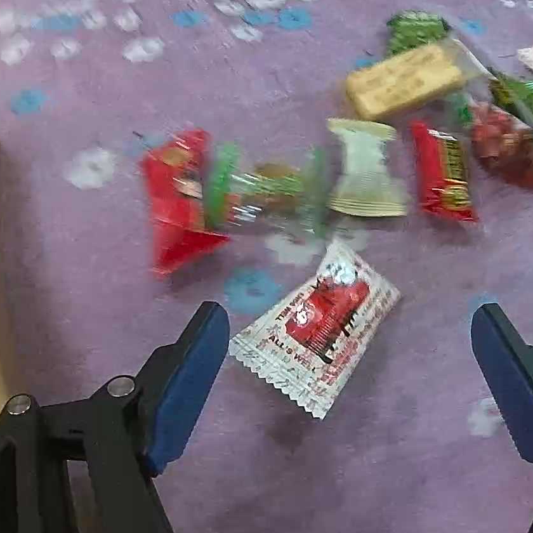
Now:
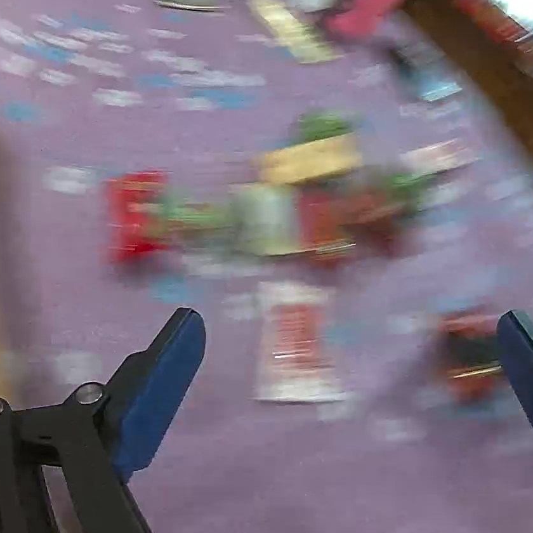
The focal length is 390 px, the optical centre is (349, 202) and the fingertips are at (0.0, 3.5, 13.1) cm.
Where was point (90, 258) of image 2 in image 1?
[129, 264]
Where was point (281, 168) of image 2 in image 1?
[373, 92]
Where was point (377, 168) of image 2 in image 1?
[489, 75]
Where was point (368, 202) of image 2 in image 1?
[493, 122]
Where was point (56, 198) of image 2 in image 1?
[79, 196]
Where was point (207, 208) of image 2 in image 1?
[274, 169]
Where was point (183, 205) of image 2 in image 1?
[242, 170]
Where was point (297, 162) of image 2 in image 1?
[393, 81]
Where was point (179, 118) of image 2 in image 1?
[224, 56]
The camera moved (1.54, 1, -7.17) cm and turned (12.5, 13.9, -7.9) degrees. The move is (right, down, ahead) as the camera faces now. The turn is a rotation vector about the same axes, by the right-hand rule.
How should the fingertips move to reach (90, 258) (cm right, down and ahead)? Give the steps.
Match in image 1: (129, 264)
Lens distortion: too large to triangulate
Estimated depth ≈ 18.4 cm
Right of the camera ≈ -14.7 cm
Down from the camera ≈ 3.2 cm
From the fingertips = (right, down, depth) − fingertips = (-14.7, 3.2, 18.4) − (0.0, 3.5, 13.1) = (-14.7, -0.3, 5.3) cm
Would closing now pinch that exact spot? no
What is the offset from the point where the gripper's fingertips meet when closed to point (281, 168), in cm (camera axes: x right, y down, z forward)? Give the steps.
Match in image 1: (373, 92)
Lens distortion: small
Without the rotation = (373, 92) rotated by (-12.5, -13.9, 7.9) degrees = (287, 177)
Parallax in y = 177 − 168 = 9 px, too small to triangulate
Estimated depth ≈ 29.7 cm
Right of the camera = (x − centre x) × depth ÷ focal length = (281 − 349) × 29.7 ÷ 390 = -5.2 cm
Down from the camera = (y − centre y) × depth ÷ focal length = (168 − 202) × 29.7 ÷ 390 = -2.6 cm
From the fingertips = (right, down, depth) − fingertips = (-5.2, -2.6, 29.7) − (0.0, 3.5, 13.1) = (-5.2, -6.1, 16.6) cm
Would closing now pinch that exact spot? no
